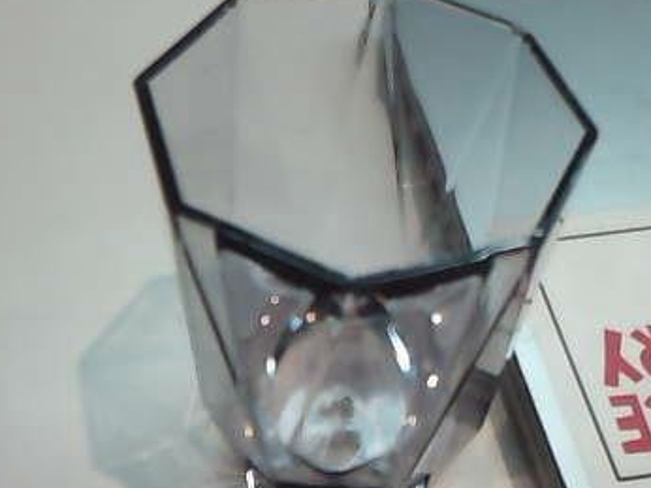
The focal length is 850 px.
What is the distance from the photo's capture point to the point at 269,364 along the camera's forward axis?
0.412 ft

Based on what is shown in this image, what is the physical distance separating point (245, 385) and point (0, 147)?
197 millimetres

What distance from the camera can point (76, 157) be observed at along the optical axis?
29.0 centimetres

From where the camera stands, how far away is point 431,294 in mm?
129

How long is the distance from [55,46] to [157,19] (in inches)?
1.51

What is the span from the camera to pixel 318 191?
26.5 centimetres

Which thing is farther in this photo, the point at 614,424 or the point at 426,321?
the point at 614,424

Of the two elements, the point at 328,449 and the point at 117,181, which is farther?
the point at 117,181

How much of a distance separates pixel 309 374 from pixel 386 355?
12 mm

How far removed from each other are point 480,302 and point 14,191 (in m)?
0.19

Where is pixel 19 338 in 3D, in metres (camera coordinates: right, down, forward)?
(-0.083, 0.026, 0.242)

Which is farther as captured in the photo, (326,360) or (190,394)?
(190,394)

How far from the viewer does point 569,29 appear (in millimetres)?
311

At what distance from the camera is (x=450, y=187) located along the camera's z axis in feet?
0.85

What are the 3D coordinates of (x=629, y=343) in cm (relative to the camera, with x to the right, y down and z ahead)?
(8.0, 2.6, 21.9)

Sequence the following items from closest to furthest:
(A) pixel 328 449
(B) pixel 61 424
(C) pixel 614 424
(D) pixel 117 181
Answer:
(A) pixel 328 449 → (C) pixel 614 424 → (B) pixel 61 424 → (D) pixel 117 181

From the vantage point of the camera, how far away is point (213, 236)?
133 mm

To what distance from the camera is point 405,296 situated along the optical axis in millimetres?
128

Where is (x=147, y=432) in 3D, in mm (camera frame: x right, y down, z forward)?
(-45, 48, 223)

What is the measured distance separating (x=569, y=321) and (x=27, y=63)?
21.2cm

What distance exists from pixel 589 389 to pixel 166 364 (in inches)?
4.46

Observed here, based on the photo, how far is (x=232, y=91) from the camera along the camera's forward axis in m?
0.17

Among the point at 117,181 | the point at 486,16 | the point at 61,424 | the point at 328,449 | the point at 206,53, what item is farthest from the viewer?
the point at 486,16
